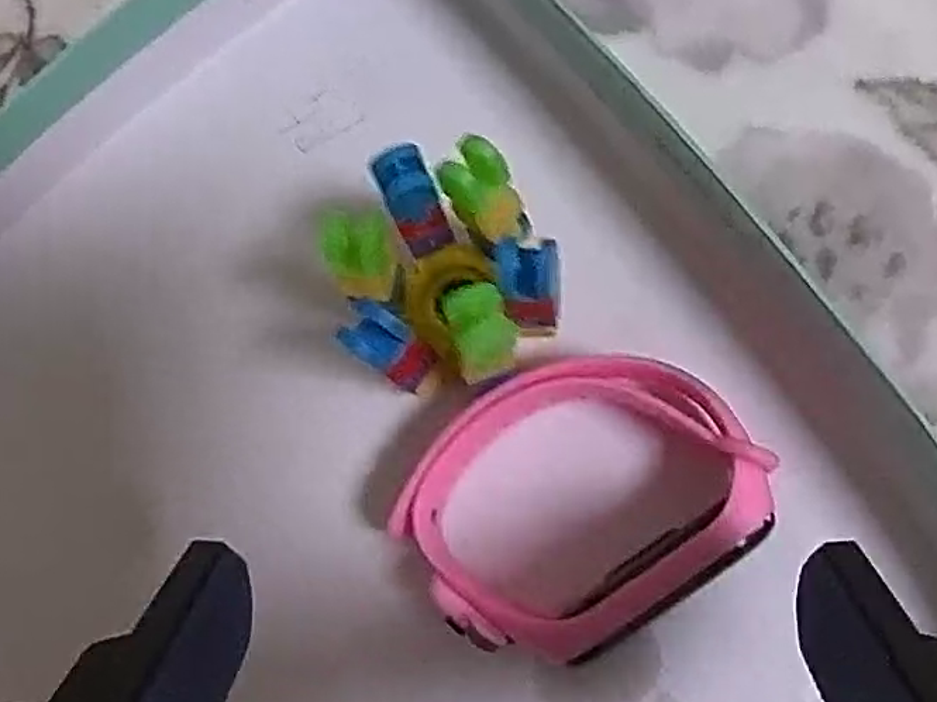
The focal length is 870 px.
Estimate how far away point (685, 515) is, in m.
0.157
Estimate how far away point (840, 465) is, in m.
0.153
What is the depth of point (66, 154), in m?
0.192
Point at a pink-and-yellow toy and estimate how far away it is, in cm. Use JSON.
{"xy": [462, 308], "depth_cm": 13.0}
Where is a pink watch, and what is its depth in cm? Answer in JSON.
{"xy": [698, 550], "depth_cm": 13.7}
